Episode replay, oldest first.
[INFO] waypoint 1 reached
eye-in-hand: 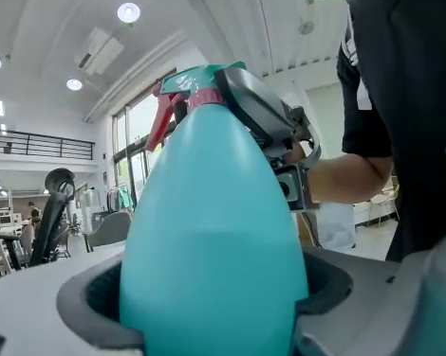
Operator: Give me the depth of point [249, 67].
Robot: 86.6 inches.
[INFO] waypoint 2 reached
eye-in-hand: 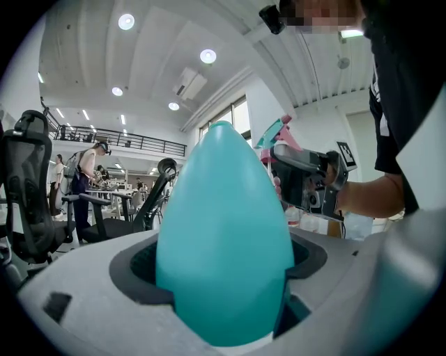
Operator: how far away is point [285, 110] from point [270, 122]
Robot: 13.8 inches.
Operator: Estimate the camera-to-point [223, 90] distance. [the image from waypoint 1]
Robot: 3.7 inches.
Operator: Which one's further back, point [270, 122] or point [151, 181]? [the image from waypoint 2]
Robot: Point [151, 181].
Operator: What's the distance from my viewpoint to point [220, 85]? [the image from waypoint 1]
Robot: 3.7 inches.
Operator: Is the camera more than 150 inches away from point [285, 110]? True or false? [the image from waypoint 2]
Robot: False.
